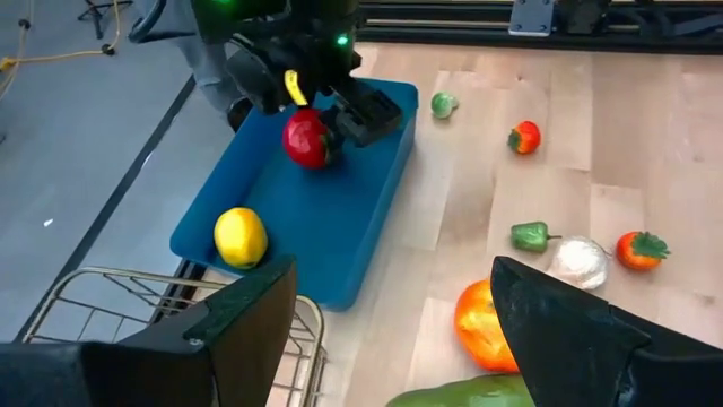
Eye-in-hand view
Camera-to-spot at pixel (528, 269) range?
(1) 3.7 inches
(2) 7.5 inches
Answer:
(1)
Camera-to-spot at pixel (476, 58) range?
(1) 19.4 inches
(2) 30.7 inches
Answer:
(1)
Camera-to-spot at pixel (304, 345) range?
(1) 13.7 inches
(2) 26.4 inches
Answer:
(1)
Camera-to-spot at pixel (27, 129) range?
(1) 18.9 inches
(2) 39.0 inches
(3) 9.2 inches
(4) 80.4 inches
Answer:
(4)
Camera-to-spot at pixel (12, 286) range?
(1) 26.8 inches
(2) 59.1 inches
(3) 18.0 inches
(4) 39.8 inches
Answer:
(2)
